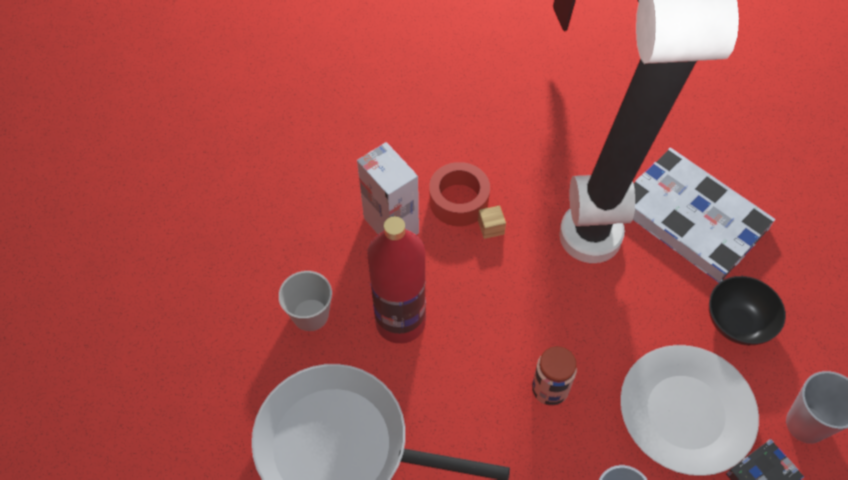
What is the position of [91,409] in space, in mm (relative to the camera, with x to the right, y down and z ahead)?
(-547, 279, 1458)

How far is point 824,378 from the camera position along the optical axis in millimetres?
1376

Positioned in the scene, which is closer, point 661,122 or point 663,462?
point 661,122

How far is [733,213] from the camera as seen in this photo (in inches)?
63.38

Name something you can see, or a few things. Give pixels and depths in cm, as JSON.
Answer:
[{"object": "bowl", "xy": [746, 310], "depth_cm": 154.1}, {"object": "jar", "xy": [554, 375], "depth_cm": 136.5}]

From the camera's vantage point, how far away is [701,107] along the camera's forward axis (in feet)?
5.843

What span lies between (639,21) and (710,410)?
2.279 ft

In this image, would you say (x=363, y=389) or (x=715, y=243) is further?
(x=715, y=243)

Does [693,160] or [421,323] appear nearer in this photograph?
[421,323]

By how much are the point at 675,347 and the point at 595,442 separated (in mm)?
215

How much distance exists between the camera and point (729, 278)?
4.985 ft

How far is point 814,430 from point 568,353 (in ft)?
1.285

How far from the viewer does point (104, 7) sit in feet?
6.345

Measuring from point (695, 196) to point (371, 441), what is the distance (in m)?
0.740

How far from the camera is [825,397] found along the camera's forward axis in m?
1.412

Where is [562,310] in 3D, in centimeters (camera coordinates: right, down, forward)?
(24.2, 12.3, 154.7)

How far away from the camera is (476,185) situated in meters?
1.656

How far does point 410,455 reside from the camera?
53.82 inches
